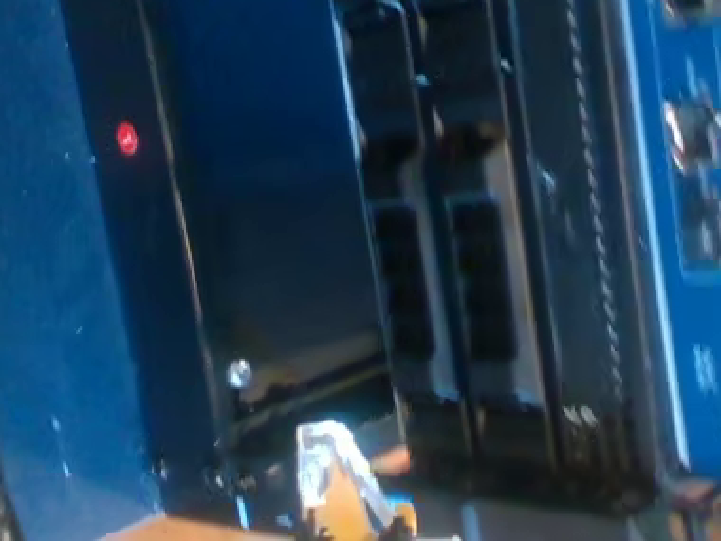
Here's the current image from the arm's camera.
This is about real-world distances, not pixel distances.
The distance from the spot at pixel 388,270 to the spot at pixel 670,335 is 8 cm.
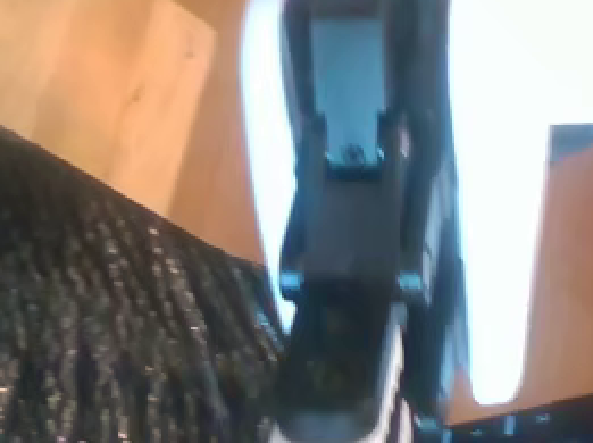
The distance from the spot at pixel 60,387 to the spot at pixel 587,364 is 166 cm.
